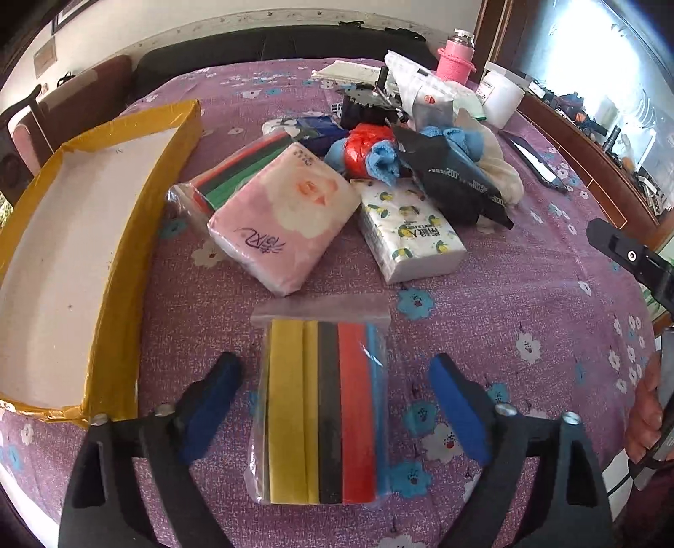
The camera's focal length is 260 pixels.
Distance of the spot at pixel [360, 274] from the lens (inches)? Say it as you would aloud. six inches
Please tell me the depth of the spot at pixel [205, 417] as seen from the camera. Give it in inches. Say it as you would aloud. three inches
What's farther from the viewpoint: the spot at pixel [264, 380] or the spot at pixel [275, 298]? the spot at pixel [275, 298]
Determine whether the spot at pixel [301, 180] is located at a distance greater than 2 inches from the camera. yep
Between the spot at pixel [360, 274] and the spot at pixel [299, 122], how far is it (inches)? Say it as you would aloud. six inches
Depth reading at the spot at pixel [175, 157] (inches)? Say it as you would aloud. six inches
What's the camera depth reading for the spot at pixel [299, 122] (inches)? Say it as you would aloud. eight inches
